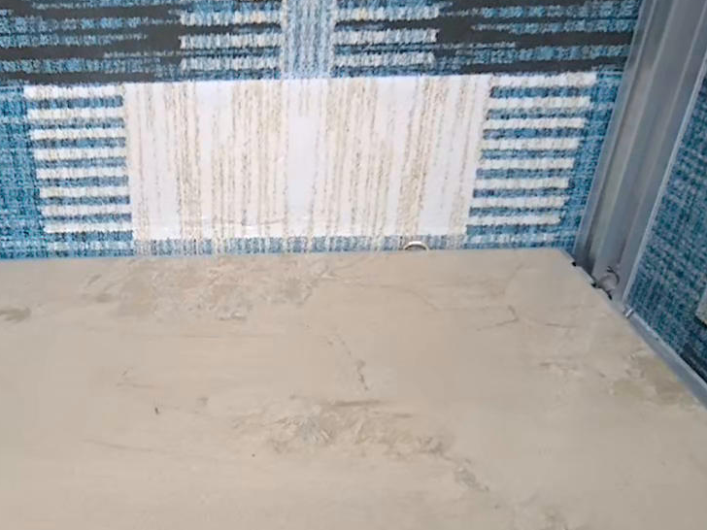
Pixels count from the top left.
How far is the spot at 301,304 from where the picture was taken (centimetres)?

Somewhere near 41.6 centimetres.

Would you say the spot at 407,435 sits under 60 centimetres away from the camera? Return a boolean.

true

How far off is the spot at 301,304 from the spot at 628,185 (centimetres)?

About 25.2 centimetres.

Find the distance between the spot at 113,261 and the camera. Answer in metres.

Its depth is about 0.442 metres.

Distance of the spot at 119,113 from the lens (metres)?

0.451 metres.

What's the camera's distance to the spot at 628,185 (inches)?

20.5 inches or so.

